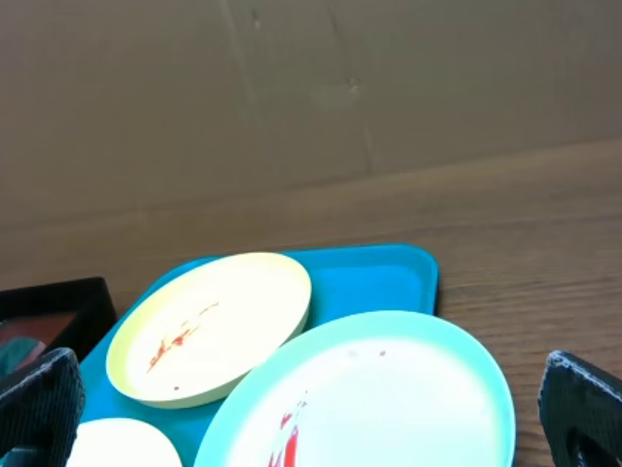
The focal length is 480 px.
How far do you have to raise or lower the gripper, in its own frame, to point straight at the light blue plate at (x=380, y=393) (m)? Format: JSON Positive means down. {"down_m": 0.171}
What's the distance between the gripper's fingertips and the turquoise tray at (x=374, y=277) (m)? Format: JSON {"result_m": 0.341}
What's the left-right separation from the fingertips to the light blue plate at (x=380, y=393) (m)? Format: JSON Use signs: + is left. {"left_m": -0.045}
